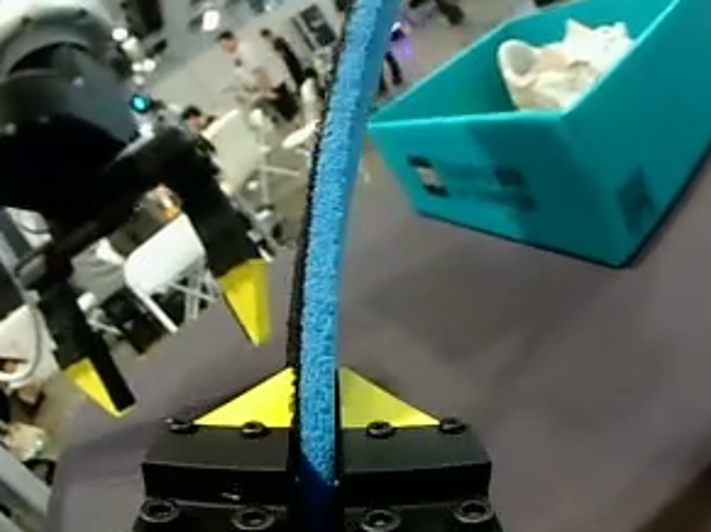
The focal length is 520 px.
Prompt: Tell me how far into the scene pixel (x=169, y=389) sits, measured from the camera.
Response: 669 mm or so.

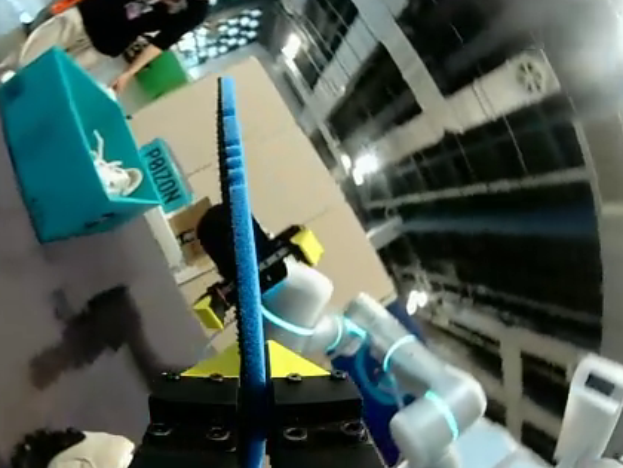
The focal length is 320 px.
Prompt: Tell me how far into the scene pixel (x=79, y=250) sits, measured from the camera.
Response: 447 mm or so.

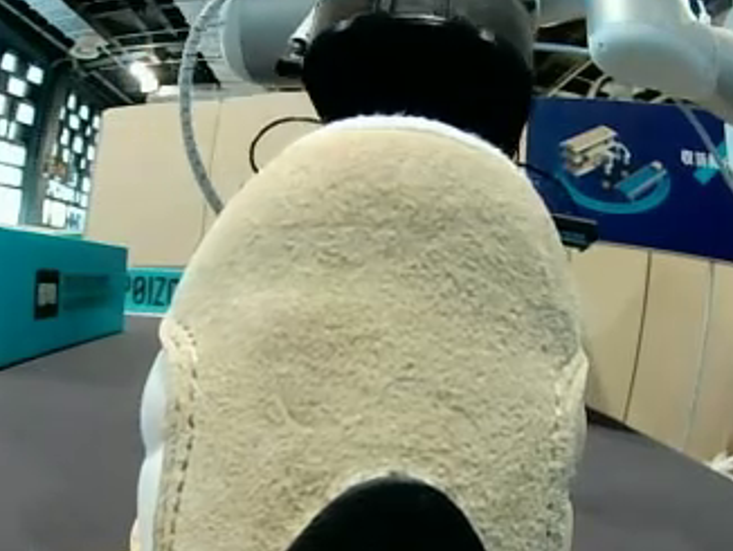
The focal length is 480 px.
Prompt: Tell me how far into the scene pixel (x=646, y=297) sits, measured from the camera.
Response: 2205 mm or so.

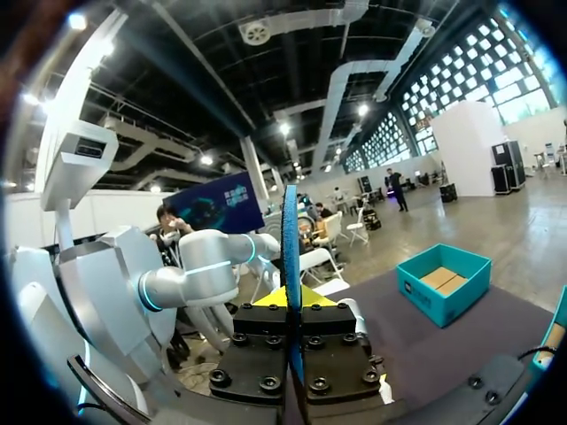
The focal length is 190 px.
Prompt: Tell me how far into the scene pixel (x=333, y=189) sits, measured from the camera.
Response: 6864 mm or so.

